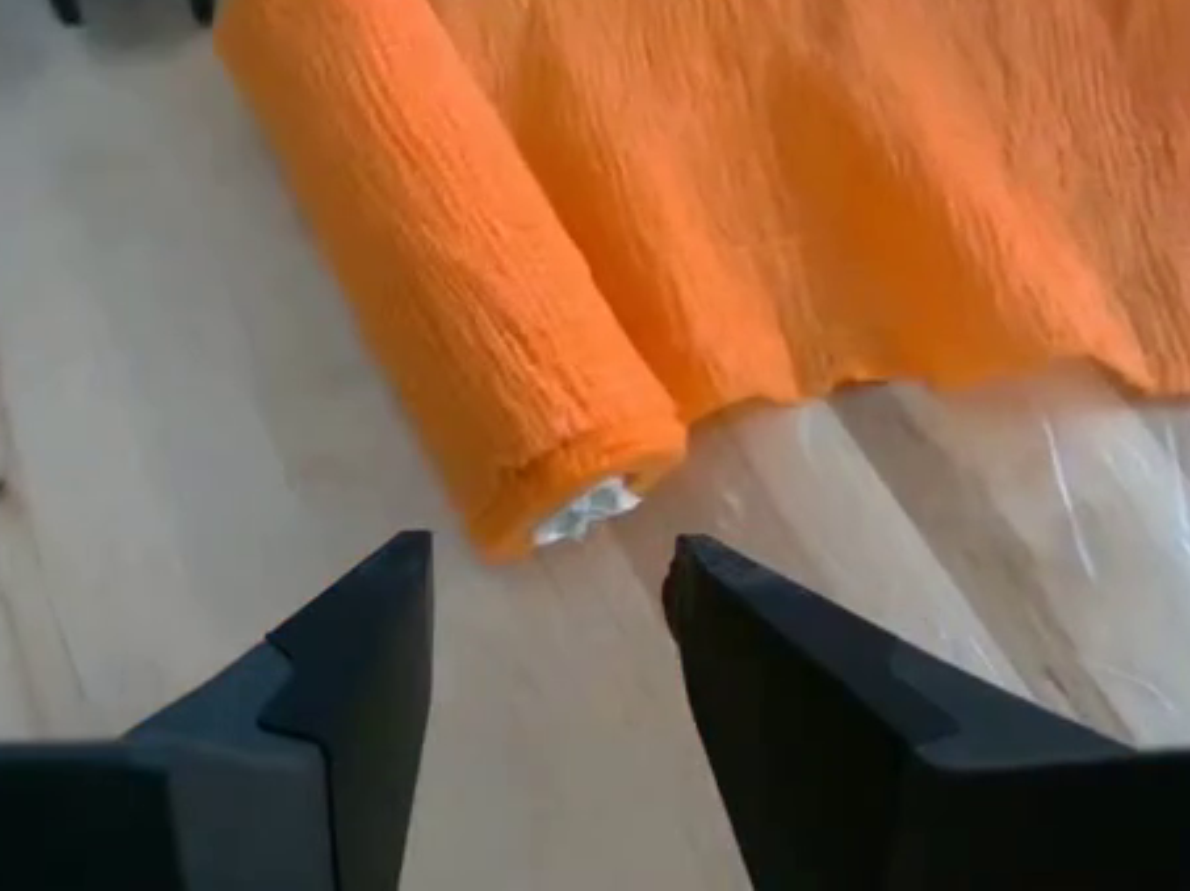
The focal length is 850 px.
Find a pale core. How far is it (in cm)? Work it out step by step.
Pixel: (589, 508)
Endpoints: (535, 540), (629, 488)
Span in the image = sqrt((629 - 535)^2 + (540 - 488)^2) = 107 px
True span ≈ 1.7 cm
Distance = focal length * true span / span in the image = 850 * 1.7 / 107 = 13.5 cm
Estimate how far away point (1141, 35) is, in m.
0.162
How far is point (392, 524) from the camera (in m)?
0.141
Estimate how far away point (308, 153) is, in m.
0.137
